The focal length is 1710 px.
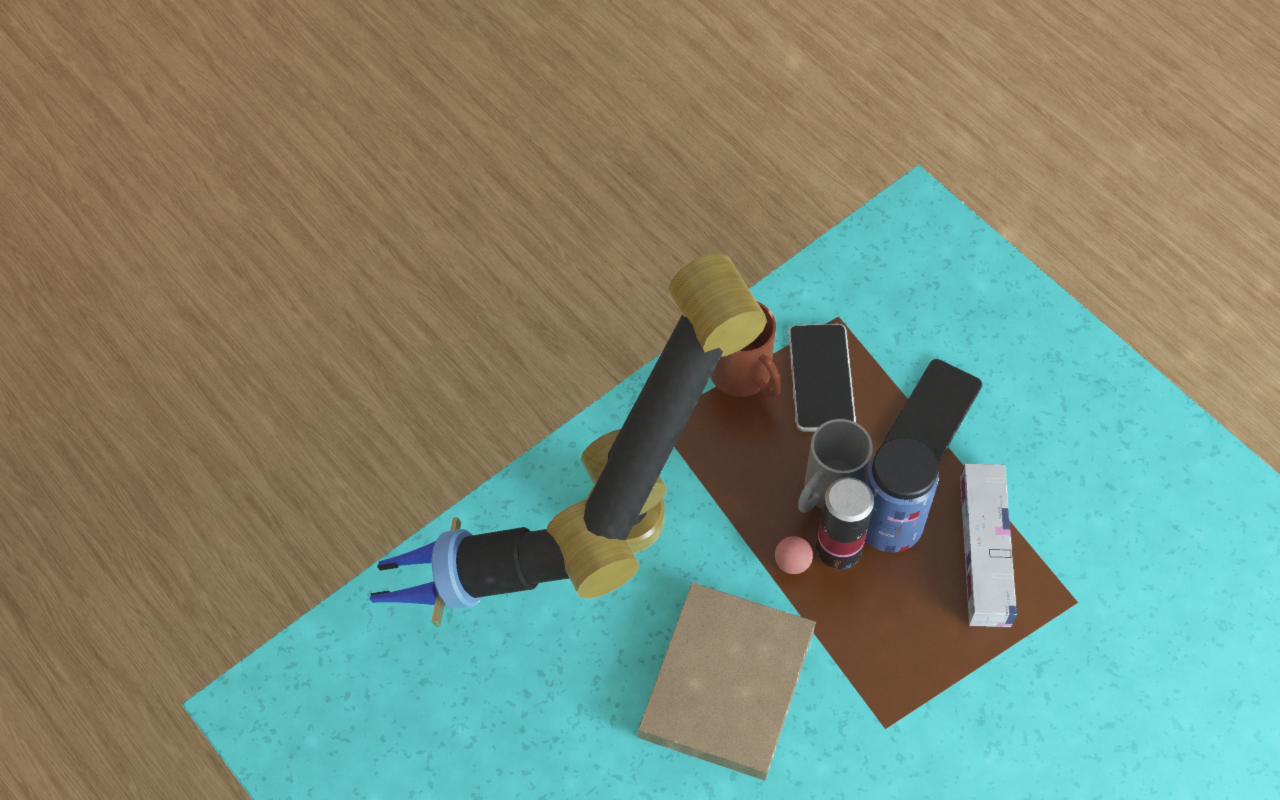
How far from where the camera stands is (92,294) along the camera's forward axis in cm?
286.6

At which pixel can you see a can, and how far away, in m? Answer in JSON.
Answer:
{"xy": [844, 522], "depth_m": 1.842}

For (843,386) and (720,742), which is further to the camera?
(843,386)

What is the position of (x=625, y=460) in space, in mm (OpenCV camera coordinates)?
(-14, 60, 1686)

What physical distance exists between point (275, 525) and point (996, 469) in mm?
1196

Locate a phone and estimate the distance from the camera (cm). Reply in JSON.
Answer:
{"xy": [820, 375], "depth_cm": 206.9}

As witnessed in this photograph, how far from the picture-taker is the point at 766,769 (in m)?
1.81

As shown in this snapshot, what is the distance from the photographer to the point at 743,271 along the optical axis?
9.437 feet

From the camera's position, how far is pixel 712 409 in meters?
2.06

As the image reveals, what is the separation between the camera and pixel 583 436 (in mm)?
2040

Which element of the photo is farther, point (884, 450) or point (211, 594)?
point (211, 594)

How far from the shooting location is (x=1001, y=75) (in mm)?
3080

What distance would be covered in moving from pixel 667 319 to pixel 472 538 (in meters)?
1.12

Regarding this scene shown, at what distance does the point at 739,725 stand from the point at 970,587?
309mm

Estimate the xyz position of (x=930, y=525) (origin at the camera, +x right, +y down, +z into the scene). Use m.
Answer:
(0.336, 0.145, 1.978)

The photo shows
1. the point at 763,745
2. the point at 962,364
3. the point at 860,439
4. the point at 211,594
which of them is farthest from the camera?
the point at 211,594

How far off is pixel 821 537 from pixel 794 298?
35.8 cm

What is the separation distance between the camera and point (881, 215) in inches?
86.44

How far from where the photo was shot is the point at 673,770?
1838mm
